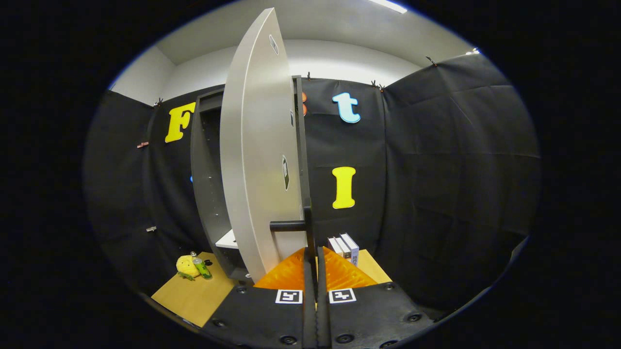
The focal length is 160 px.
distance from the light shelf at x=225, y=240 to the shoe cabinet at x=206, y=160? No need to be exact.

about 13 in

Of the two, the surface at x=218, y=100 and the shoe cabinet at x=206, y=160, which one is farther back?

the shoe cabinet at x=206, y=160

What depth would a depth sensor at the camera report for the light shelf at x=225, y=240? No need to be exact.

about 19 in

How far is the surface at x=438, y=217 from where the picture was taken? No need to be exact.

about 27 in

